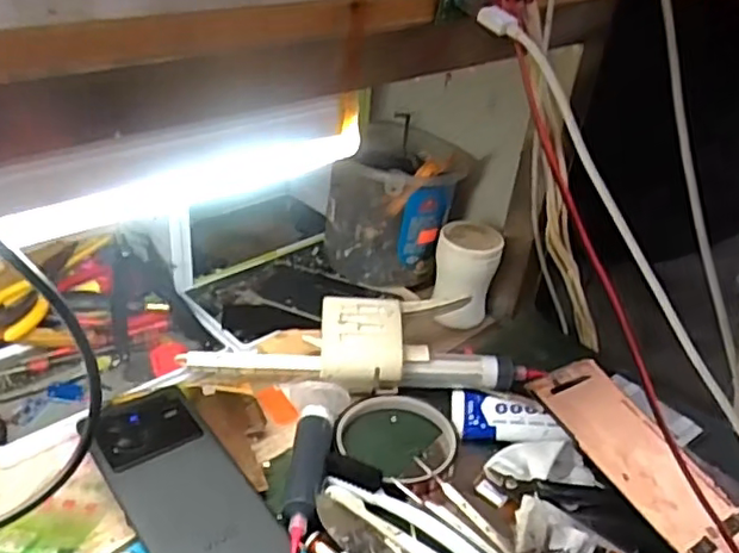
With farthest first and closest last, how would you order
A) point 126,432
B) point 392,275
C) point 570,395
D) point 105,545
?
point 392,275
point 570,395
point 126,432
point 105,545

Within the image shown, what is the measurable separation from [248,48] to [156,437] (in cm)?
27.0

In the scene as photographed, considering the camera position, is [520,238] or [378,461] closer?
[378,461]

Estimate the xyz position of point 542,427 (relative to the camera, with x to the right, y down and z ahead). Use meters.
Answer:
(0.123, 0.107, 0.497)

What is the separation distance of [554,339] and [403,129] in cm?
23.8

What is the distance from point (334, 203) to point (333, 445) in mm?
232

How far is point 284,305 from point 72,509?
0.237m

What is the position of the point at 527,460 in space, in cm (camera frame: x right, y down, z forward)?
(10.8, 12.6, 48.0)

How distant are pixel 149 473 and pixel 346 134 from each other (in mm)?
246

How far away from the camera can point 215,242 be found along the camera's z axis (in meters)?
0.677

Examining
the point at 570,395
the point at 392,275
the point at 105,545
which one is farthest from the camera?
the point at 392,275

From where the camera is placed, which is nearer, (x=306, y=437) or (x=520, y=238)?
(x=306, y=437)

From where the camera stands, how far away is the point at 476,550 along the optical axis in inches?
16.67

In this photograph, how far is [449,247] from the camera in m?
0.592

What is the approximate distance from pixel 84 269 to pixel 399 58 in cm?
35.5

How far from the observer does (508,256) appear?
61.1cm

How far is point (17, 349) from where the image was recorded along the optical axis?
1.727ft

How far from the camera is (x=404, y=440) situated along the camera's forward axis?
1.654 ft

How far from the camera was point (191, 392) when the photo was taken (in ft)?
1.644

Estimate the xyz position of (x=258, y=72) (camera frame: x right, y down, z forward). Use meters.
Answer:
(-0.051, -0.093, 0.320)

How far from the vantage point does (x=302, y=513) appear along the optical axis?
0.421 metres

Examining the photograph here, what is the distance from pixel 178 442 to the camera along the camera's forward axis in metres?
0.463

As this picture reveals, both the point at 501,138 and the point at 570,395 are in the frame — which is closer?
the point at 570,395
